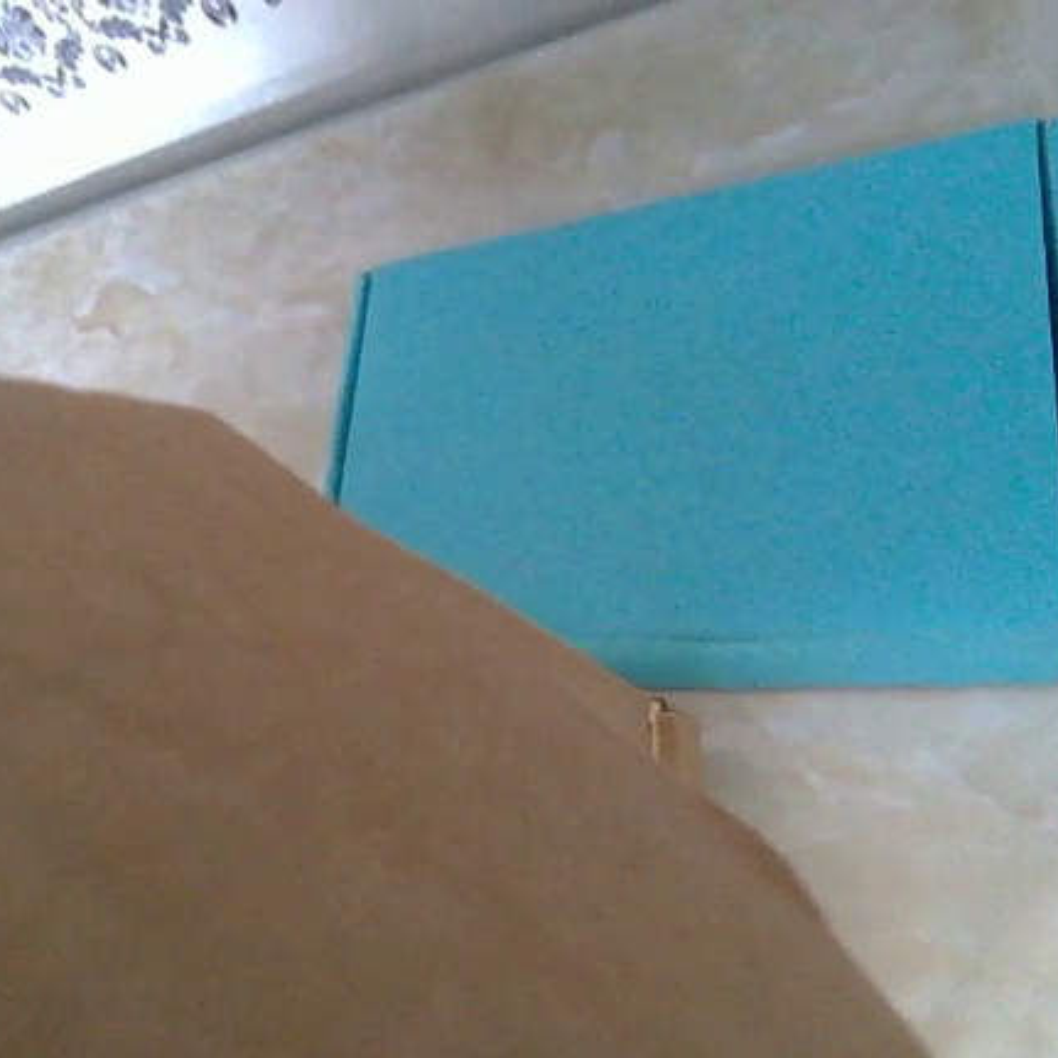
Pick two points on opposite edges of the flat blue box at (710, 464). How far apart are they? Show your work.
Real size ≈ 13.5 cm
Edge pixels: (691, 196), (726, 688)
Apparent size = √((726 − 691)² + (688 − 196)²) = 493 px
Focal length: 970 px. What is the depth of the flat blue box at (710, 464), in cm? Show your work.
Depth = focal length × real size / apparent size = 970 × 13.5 / 493 = 26.6 cm
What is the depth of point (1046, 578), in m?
0.200
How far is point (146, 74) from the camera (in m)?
0.413
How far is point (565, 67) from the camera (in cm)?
34.7
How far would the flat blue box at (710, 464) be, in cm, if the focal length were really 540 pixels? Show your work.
Depth = focal length × real size / apparent size = 540 × 13.5 / 493 = 14.8 cm
